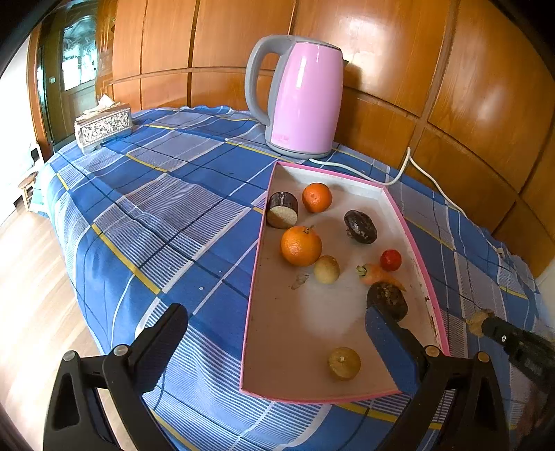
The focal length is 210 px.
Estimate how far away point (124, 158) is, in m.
0.338
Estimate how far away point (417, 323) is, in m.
0.178
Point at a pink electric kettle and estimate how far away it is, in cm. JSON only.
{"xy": [299, 121], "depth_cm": 33.6}
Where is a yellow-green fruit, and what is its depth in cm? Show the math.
Location: (326, 268)
Edges: (326, 255), (326, 283)
Span in pixels = 283 - 255 = 28 px
Actual span: about 2.6 cm
Depth = focal length * actual span / span in pixels = 210 * 2.6 / 28 = 19.5 cm
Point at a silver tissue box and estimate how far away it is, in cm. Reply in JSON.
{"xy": [112, 124], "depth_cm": 37.0}
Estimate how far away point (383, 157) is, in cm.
46.9
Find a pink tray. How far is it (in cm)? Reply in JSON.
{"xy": [293, 328], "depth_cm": 16.6}
